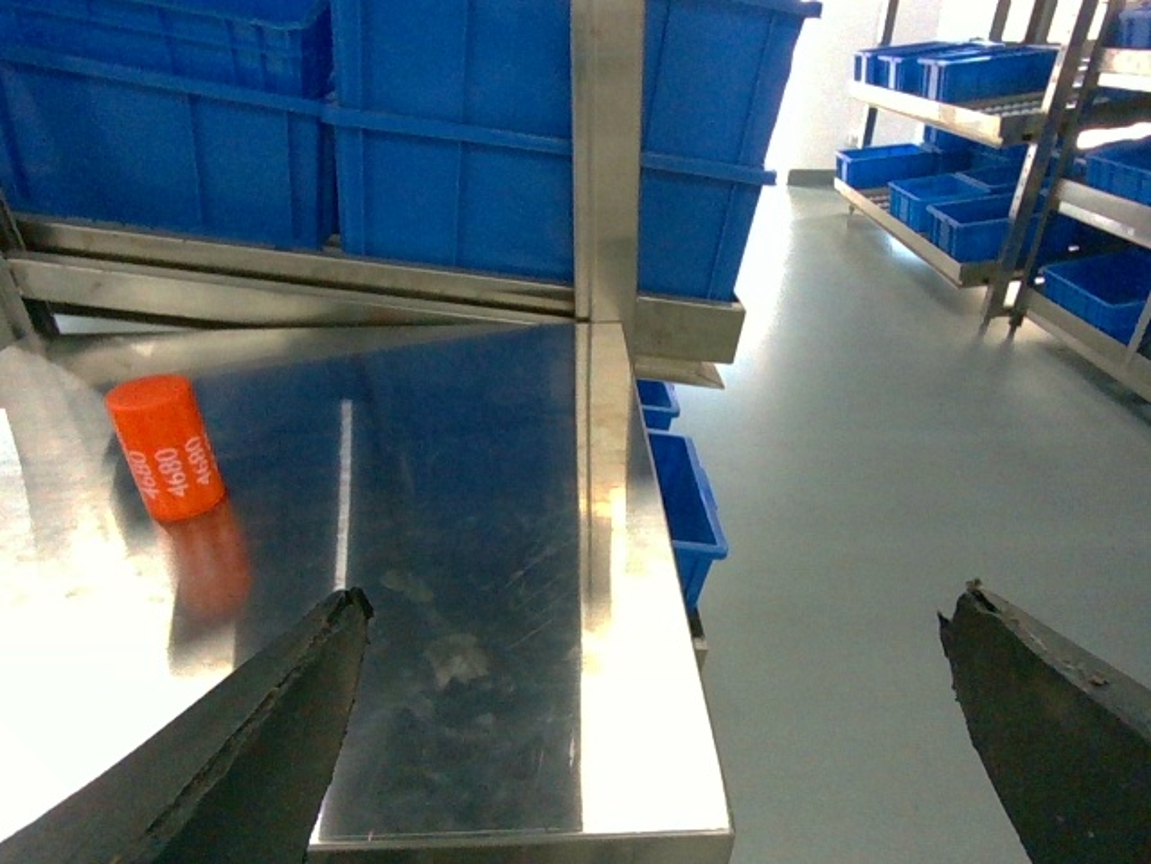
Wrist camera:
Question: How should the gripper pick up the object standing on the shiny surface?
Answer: Grip its sides gently and lift straight up.

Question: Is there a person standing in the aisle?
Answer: No, the aisle is empty.

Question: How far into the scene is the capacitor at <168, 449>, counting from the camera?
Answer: Around 17.3 in

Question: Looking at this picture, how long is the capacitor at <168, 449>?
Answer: Around 3.7 in

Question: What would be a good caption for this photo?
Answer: Robot gripper in a storeroom of blue bins

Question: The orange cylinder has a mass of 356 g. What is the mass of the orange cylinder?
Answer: The orange cylinder has a mass of 356 g.

